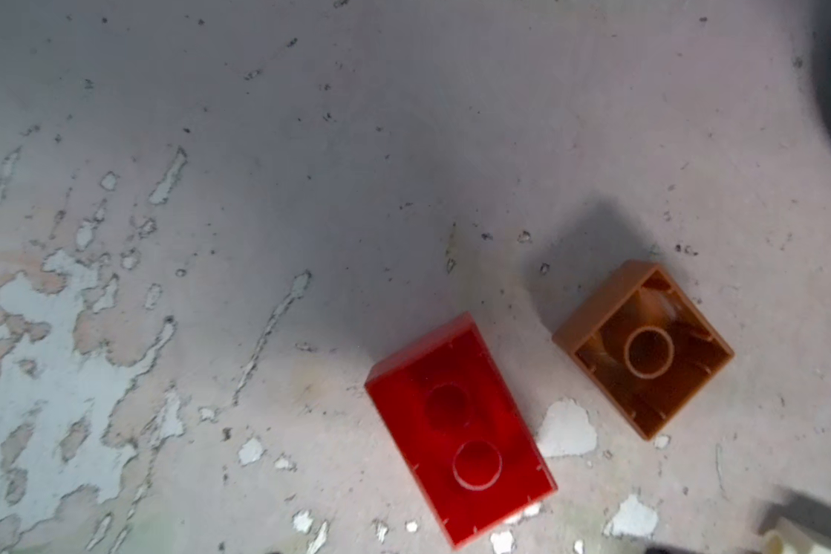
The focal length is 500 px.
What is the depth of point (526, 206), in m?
0.147
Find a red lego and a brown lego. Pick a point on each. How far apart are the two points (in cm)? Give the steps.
Red lego: at (460, 427), depth ~ 13.1 cm
Brown lego: at (643, 349), depth ~ 13.8 cm
Offset across the image ~ 5.4 cm
Depth offset = 13.8 - 13.1 = 0.7 cm
Total distance = sqrt(offset across the image**2 + depth offset**2) = sqrt(5.4**2 + 0.7**2) = 5.4 cm
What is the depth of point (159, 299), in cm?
14.2
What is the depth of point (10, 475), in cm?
14.4
